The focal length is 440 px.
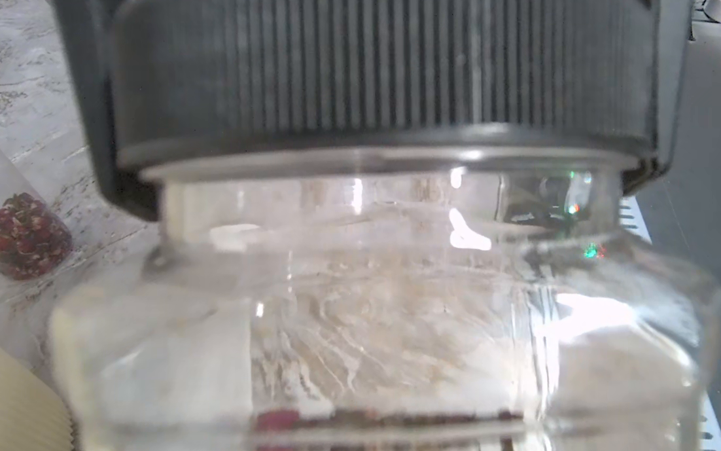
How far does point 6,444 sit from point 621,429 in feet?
0.89

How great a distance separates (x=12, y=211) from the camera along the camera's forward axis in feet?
1.10

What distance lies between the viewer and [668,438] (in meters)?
0.04

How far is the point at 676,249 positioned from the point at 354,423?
0.45m

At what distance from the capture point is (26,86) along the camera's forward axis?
51.8 centimetres

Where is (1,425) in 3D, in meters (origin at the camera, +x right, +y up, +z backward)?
(-0.164, -0.087, -0.226)

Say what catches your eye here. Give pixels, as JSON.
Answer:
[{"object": "clear jar", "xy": [389, 330]}]

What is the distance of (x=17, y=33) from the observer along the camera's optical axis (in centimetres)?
57.3

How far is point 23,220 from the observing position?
1.135 feet

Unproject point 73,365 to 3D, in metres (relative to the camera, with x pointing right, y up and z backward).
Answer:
(-0.034, -0.016, -0.057)

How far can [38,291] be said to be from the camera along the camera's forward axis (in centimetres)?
37.1

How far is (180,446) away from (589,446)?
0.04 meters

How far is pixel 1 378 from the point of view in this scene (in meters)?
0.24

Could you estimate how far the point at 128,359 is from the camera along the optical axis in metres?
0.05
